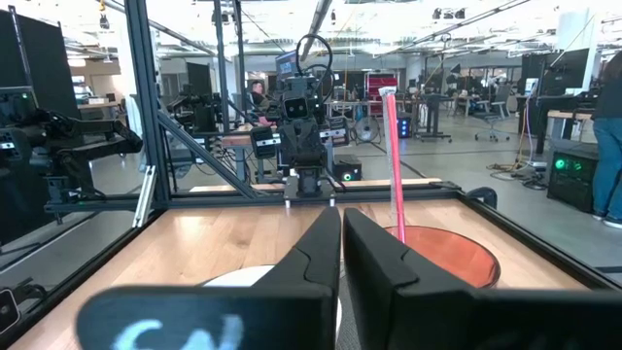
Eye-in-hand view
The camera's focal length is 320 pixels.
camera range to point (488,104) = 4.54 meters.
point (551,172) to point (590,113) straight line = 0.56 meters.
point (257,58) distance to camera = 4.22 meters.
